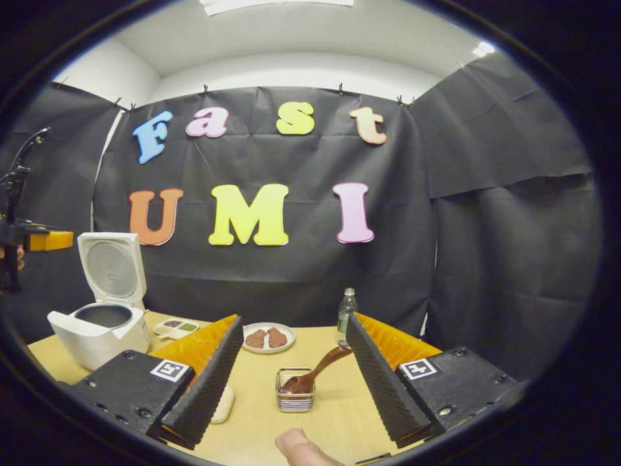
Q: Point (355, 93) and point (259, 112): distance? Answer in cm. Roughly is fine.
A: 63 cm
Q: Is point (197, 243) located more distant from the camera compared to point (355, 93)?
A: no
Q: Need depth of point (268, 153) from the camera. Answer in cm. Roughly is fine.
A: 91 cm
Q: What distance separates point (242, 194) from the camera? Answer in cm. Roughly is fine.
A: 89 cm
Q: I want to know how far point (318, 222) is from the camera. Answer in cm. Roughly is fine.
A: 92 cm
